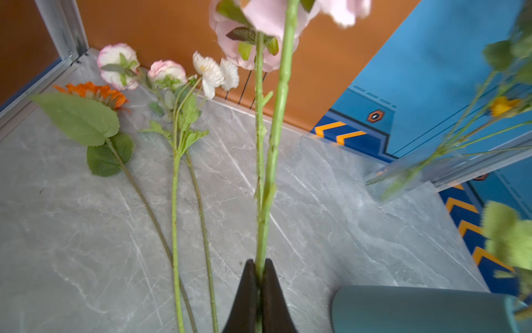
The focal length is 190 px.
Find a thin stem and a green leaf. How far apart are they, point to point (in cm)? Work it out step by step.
Thin stem: at (189, 160), depth ~ 35.8 cm
Green leaf: at (82, 117), depth ~ 27.3 cm
Offset in the image plane ~ 13.9 cm
Depth offset = 35.8 - 27.3 = 8.5 cm
Total distance = sqrt(offset in the image plane**2 + depth offset**2) = sqrt(13.9**2 + 8.5**2) = 16.3 cm
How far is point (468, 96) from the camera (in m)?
0.475
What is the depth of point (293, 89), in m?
0.485
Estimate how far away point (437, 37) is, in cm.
37.8
